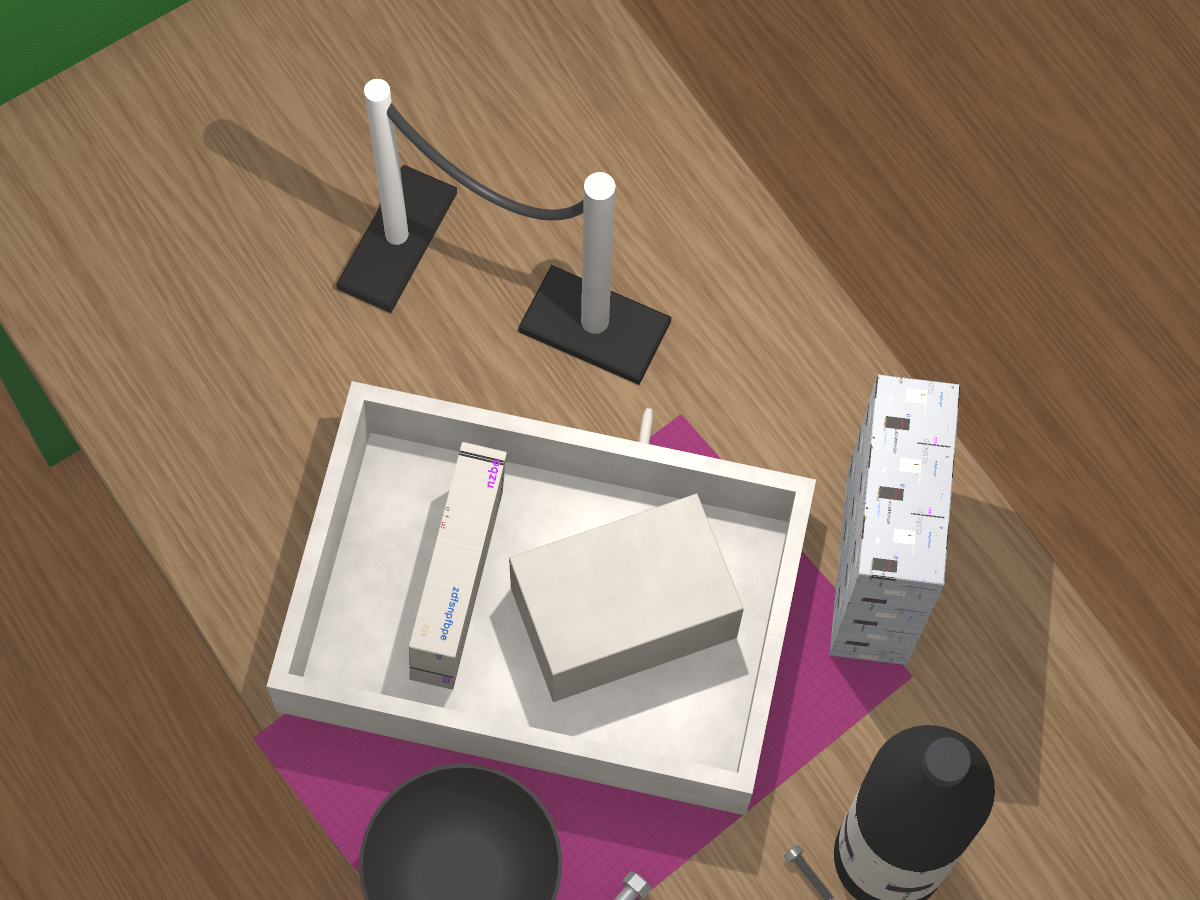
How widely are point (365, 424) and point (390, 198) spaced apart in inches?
7.30

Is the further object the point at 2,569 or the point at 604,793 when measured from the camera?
the point at 2,569

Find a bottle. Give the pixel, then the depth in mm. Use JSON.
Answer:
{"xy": [913, 815], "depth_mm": 1693}

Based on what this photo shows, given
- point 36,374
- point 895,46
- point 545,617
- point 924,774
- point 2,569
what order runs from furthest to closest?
point 895,46 > point 2,569 > point 36,374 > point 545,617 > point 924,774

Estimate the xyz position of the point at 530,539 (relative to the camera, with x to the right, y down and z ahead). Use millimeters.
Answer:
(-57, 73, 2028)

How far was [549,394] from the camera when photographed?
207.8 centimetres

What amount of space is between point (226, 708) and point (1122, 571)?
1.01 meters

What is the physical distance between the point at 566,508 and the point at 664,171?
1.058 feet

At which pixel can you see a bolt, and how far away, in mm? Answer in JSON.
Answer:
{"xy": [807, 871], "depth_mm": 1927}

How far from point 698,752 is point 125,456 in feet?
1.74

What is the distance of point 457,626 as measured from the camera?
1.90m

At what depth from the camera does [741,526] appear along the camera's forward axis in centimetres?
203.5

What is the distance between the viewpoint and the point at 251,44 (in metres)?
2.19

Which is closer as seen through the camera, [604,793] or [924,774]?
[924,774]

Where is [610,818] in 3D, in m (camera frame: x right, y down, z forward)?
(0.008, 0.289, 1.949)

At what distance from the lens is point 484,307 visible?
6.907 ft

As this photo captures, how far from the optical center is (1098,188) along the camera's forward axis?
297.7 centimetres

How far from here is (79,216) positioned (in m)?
2.13

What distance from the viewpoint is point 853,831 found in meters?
1.82
